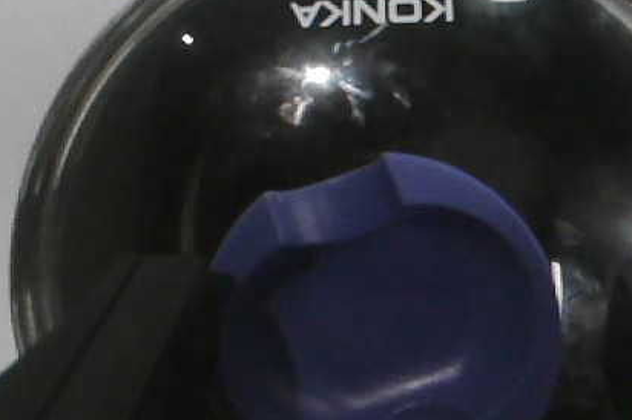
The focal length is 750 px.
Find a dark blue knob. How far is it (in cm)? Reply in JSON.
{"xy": [390, 337], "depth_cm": 13.2}
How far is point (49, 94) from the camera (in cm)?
26.7
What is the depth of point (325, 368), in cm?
13.1
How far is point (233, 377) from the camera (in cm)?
12.7
